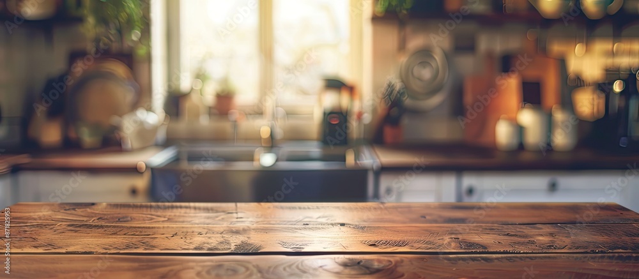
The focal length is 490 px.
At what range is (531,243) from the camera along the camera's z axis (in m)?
0.89

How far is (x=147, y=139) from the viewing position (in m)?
2.35

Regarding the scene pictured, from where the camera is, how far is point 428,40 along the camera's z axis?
103 inches

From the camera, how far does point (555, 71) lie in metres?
2.49

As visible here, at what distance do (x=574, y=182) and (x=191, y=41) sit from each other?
80.4 inches

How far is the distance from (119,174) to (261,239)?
1265mm

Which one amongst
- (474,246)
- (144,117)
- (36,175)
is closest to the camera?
(474,246)

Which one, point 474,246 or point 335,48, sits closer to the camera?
point 474,246

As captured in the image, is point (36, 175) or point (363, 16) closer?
point (36, 175)

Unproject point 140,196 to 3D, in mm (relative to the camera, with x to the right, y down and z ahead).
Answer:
(-717, 227, 1967)

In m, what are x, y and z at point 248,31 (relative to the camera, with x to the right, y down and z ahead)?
(-0.39, -0.60, 2.75)

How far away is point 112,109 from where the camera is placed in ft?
8.21

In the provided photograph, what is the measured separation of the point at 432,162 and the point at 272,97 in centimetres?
110

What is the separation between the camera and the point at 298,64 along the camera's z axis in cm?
276

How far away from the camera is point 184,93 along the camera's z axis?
262 centimetres

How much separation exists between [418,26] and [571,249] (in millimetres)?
1921

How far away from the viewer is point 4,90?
2533mm

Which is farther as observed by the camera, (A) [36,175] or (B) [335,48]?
(B) [335,48]

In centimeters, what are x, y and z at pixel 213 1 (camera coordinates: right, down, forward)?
(-59, -77, 274)

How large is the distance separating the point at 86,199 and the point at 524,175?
177 centimetres

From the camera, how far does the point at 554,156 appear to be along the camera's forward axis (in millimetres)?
2094

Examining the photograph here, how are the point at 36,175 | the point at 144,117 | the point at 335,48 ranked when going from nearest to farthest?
the point at 36,175
the point at 144,117
the point at 335,48

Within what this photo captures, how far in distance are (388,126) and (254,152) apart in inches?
27.5
